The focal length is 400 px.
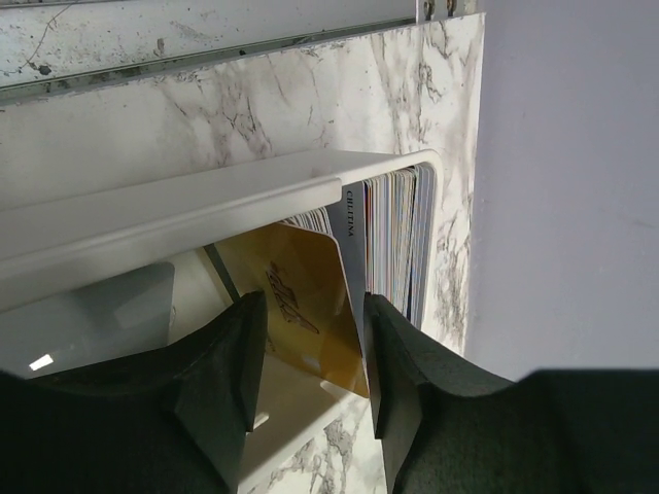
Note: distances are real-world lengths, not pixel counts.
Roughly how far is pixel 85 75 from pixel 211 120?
0.141 feet

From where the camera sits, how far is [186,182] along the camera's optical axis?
135mm

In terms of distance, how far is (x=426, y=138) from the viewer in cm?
27.0

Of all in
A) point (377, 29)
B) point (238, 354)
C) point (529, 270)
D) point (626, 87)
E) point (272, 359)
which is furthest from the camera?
point (529, 270)

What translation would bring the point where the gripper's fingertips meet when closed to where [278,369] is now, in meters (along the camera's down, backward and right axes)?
(0.032, -0.025, -0.017)

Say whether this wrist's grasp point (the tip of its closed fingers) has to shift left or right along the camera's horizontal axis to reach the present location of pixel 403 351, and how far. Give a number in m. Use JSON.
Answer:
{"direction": "right", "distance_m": 0.022}

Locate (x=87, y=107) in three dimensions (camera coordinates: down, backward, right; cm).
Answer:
(-4.5, -12.3, -7.6)

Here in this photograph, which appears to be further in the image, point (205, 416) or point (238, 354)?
point (238, 354)

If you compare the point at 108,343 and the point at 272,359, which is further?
the point at 272,359

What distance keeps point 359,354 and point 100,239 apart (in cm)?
9.5

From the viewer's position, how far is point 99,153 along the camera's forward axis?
0.13 m

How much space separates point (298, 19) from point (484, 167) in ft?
0.72

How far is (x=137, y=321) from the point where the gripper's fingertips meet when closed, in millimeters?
67

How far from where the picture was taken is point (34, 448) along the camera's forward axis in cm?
4.0

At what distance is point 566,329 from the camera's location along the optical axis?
0.37 metres

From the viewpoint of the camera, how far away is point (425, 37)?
0.782ft

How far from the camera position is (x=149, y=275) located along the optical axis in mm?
149

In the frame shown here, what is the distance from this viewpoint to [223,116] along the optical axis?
0.516 feet

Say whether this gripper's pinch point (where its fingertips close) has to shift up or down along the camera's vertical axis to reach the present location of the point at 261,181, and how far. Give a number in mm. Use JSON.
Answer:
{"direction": "up", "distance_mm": 41}

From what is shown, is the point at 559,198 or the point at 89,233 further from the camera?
the point at 559,198

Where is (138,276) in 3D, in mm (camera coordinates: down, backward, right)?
(9, -146, -71)

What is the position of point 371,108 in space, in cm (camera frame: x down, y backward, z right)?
(-7.8, -22.0, 2.1)

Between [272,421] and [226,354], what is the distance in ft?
0.23

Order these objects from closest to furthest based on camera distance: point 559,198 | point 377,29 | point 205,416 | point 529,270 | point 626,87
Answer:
1. point 205,416
2. point 377,29
3. point 626,87
4. point 559,198
5. point 529,270

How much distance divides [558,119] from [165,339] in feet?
0.99

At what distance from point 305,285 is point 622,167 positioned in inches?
10.45

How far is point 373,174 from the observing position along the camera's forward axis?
0.14 metres
